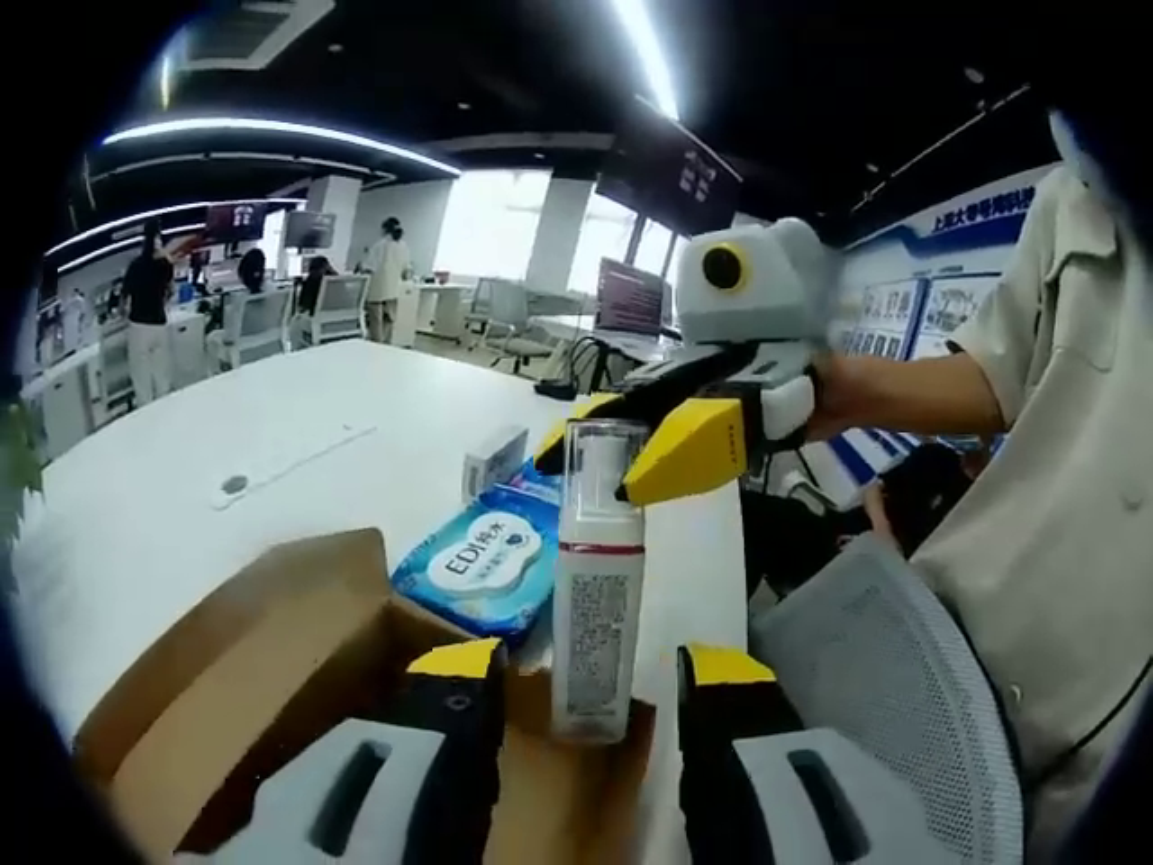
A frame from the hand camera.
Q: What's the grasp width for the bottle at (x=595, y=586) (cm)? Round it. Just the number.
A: 3
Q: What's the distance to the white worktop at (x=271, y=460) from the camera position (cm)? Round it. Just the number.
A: 38
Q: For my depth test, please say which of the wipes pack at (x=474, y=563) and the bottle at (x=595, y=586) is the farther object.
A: wipes pack
